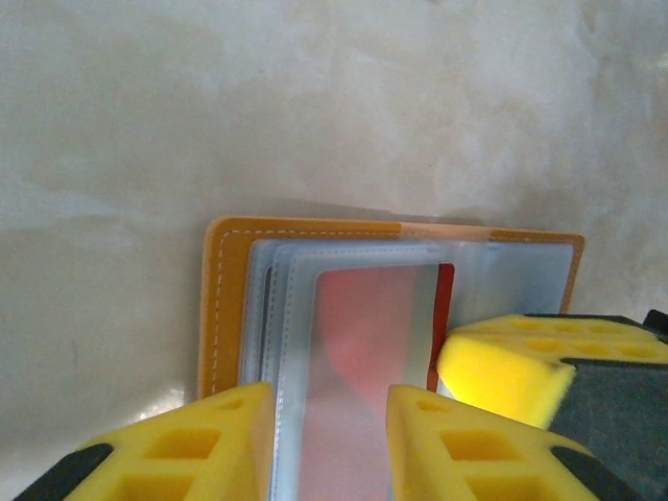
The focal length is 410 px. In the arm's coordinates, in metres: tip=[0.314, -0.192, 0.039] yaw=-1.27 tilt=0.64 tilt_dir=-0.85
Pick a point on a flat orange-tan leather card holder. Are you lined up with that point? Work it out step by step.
Flat orange-tan leather card holder: pixel (224, 303)
Spot straight below the gripper: (295, 374)
Gap right in the picture ≈ -0.018 m
Gap up in the picture ≈ 0.022 m
Picture right, in the arm's axes = (cos(yaw), sin(yaw)) = (cos(-1.27), sin(-1.27)) = (0.296, -0.955)
Picture up, in the arm's axes = (-sin(yaw), cos(yaw)) = (0.955, 0.296)
Move = gap right × picture right + gap up × picture up = -0.018 × (0.296, -0.955) + 0.022 × (0.955, 0.296) = (0.016, 0.024) m
Target = tip + move = (0.314, -0.192) + (0.016, 0.024) = (0.330, -0.168) m
Length of the move = √(0.016² + 0.024²) = 0.029 m
Lined up (within 0.02 m)? 0.029 ≥ 0.02, so no
